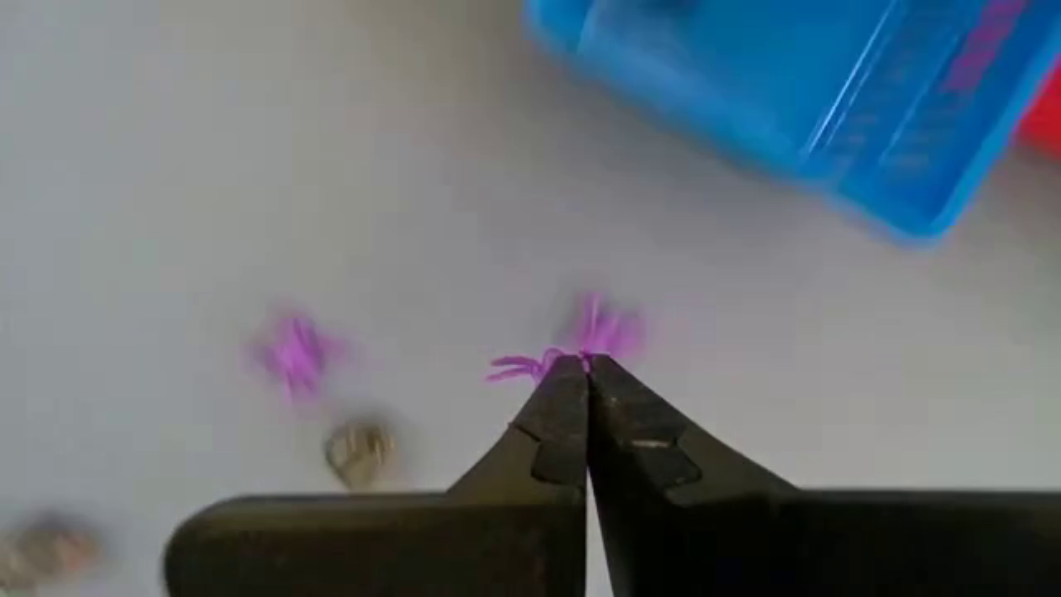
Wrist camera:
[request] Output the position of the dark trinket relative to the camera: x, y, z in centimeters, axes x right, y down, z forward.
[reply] (-5.6, 5.0, 18.0)
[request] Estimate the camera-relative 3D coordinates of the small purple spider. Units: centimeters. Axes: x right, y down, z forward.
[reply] (2.2, 1.0, 18.1)
